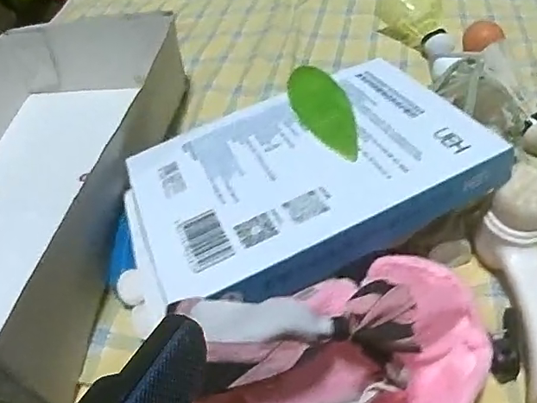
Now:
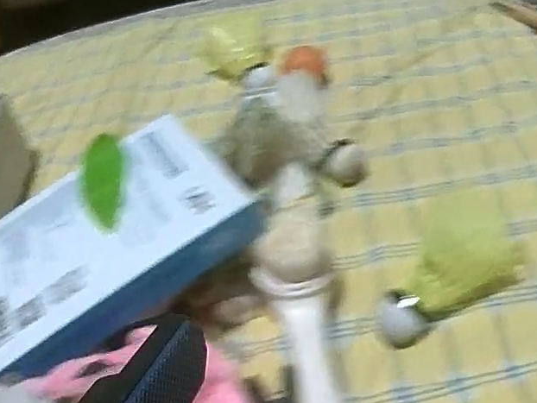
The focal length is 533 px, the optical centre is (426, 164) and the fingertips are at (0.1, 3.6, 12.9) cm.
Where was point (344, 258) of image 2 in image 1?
out of view
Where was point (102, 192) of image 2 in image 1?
[329, 119]
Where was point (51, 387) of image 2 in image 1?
[321, 307]
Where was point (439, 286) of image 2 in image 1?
out of view
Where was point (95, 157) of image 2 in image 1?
[302, 86]
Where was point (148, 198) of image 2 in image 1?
[390, 131]
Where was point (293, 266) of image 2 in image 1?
[531, 214]
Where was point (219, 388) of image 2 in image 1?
[460, 322]
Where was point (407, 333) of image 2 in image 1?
out of view
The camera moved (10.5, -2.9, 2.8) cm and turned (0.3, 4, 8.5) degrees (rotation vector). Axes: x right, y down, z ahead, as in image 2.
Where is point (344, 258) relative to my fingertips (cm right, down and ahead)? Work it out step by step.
In image 1: out of view, so can't triangulate
Depth ≈ 31.3 cm
Right of the camera = (x − centre x) × depth ÷ focal length = (344 − 426) × 31.3 ÷ 533 = -4.8 cm
Down from the camera = (y − centre y) × depth ÷ focal length = (258 − 164) × 31.3 ÷ 533 = 5.5 cm
Offset = (right, down, depth) − fingertips = (-4.8, 5.5, 31.3) − (0.1, 3.6, 12.9) = (-4.9, 1.9, 18.4) cm
If I closed now, would that point be between the fingertips? no
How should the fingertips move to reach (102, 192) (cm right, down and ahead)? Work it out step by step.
In image 1: (329, 119)
Lens distortion: too large to triangulate
Depth ≈ 26.3 cm
Right of the camera ≈ -18.5 cm
Down from the camera ≈ 1.5 cm
Offset = (right, down, depth) − fingertips = (-18.5, 1.5, 26.3) − (0.1, 3.6, 12.9) = (-18.6, -2.1, 13.4) cm
If I closed now, would that point be between the fingertips? no
